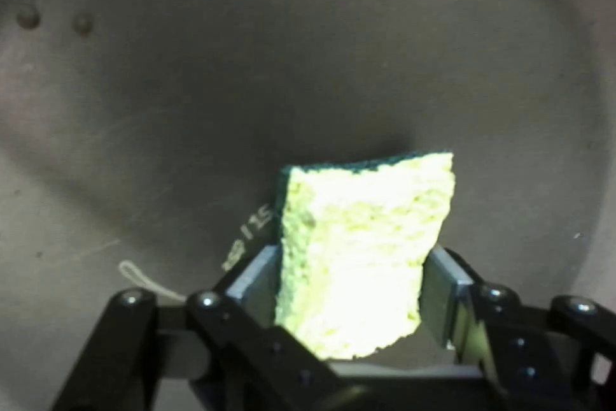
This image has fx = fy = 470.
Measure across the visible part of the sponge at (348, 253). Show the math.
Actual size ≈ 4.7 cm
Opposite edges: (281, 249), (426, 258)
Size in pixels = √((426 − 281)² + (258 − 249)²) = 145 px
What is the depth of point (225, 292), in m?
0.124
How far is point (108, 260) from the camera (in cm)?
15.2
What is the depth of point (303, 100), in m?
0.139
